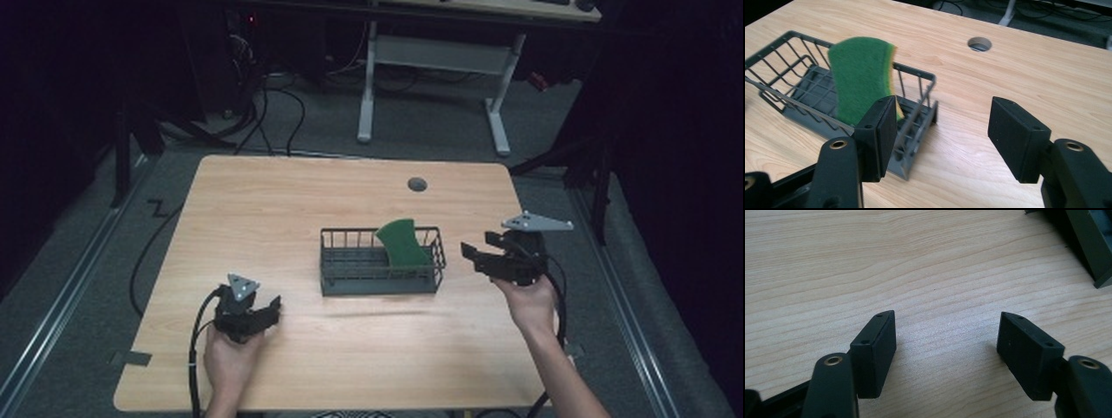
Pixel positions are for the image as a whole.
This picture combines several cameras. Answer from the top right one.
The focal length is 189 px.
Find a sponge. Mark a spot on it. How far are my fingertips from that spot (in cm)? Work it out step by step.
Where the fingertips would meet: pixel (943, 114), depth ≈ 11.2 cm
Sponge: pixel (859, 78), depth ≈ 19.9 cm
Forward = object depth − fingertip depth = 19.9 − 11.2 = 8.7 cm
Right of the fingertips ≈ -8.1 cm
Down from the fingertips ≈ -3.3 cm
Straight-line distance = √(forward² + right² + down²) = √(8.7² + (-8.1)² + (-3.3)²) = 12.3 cm
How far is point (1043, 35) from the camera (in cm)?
39.6
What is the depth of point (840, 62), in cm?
20.5
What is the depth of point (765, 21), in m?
0.482
